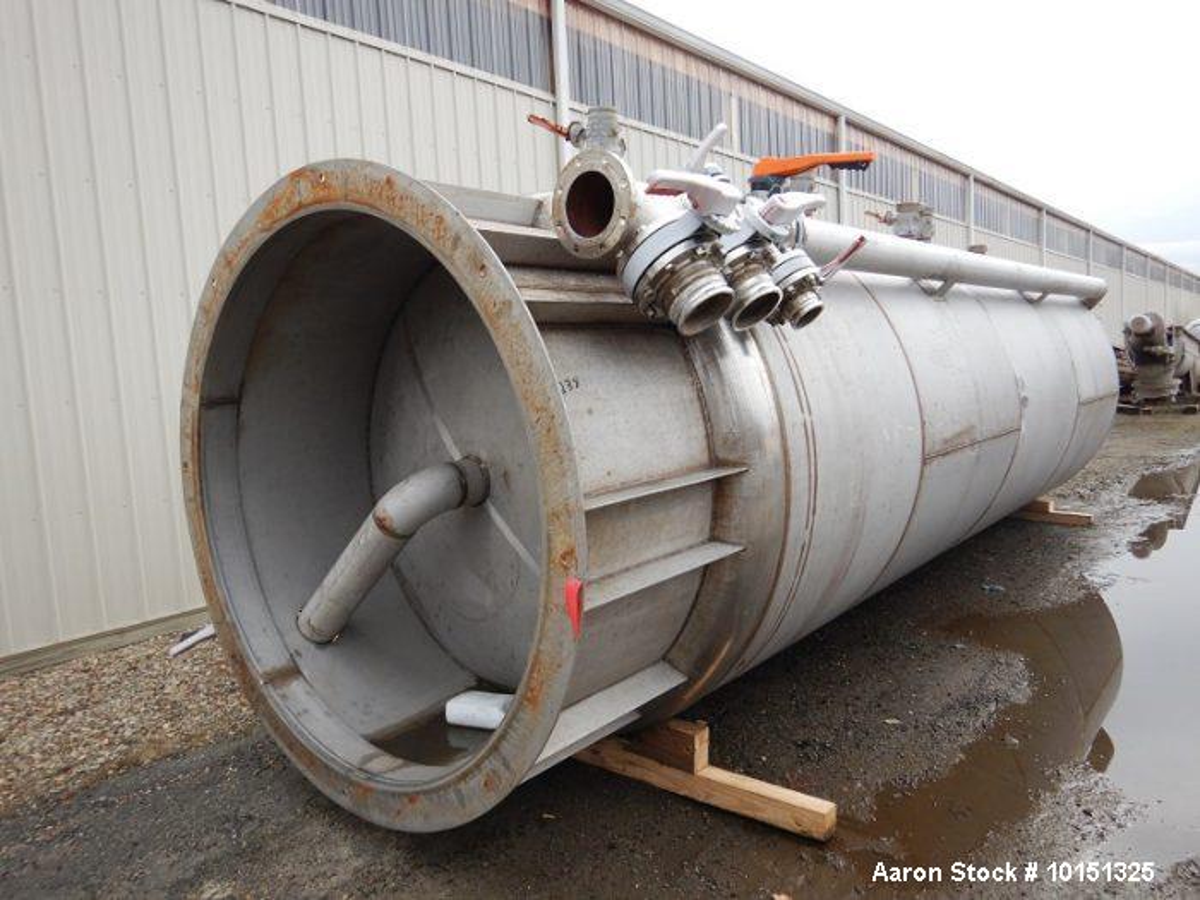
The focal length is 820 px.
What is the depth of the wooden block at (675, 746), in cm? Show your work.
Endpoints: (632, 743), (709, 743)
Actual span ≈ 22.2 cm
Apparent span = 709 - 632 = 77 px
Distance = focal length · actual span / apparent span = 820 · 22.2 / 77 = 236.4 cm
